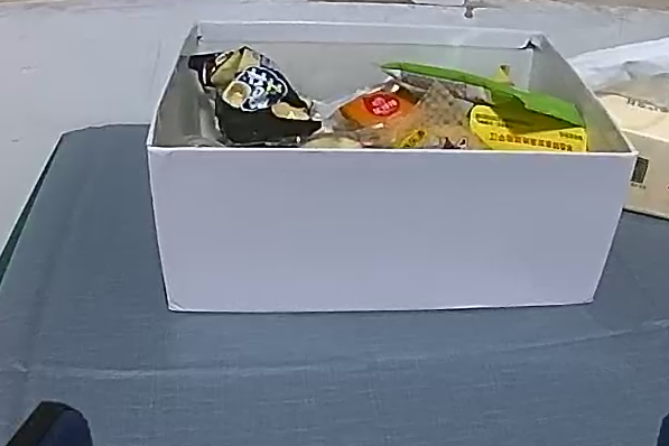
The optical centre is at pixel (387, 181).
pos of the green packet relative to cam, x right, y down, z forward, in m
(0.082, -0.077, 0.452)
